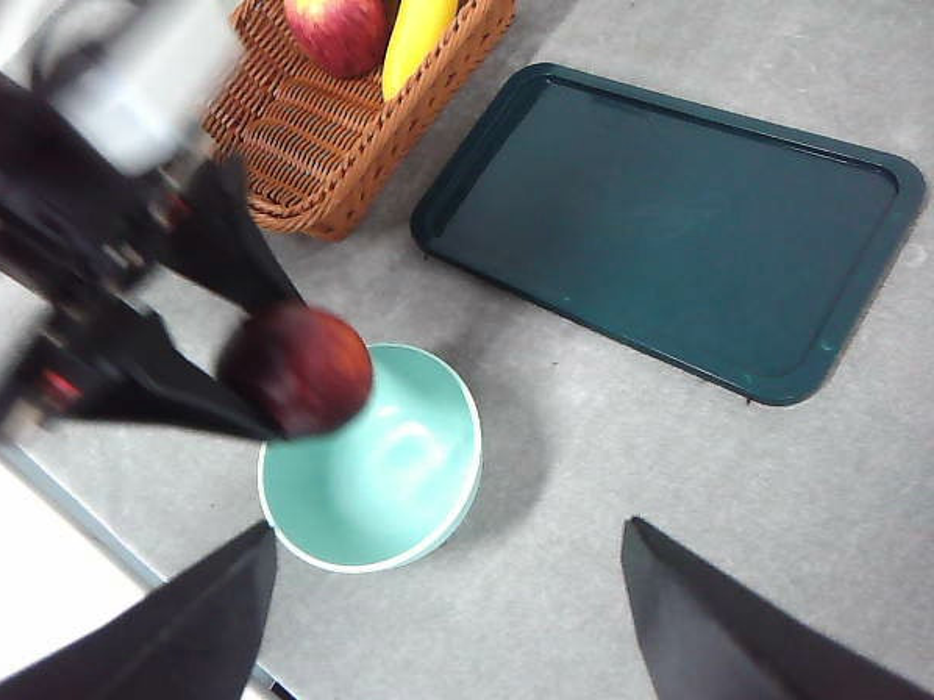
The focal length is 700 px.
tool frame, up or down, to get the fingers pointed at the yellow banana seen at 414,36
up
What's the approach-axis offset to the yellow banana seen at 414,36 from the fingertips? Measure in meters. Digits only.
0.415
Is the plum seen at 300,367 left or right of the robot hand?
left
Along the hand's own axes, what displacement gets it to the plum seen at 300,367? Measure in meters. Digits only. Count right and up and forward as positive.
[-0.055, -0.021, 0.141]
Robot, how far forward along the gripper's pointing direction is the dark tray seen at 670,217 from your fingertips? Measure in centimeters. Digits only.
31.8
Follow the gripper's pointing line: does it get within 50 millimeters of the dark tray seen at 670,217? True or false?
false
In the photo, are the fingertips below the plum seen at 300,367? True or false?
true
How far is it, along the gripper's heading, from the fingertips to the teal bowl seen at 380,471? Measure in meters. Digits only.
0.255
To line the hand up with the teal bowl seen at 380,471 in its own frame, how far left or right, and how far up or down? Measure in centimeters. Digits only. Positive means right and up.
[-3.9, -12.9]
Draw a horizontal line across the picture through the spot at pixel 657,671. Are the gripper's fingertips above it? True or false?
true
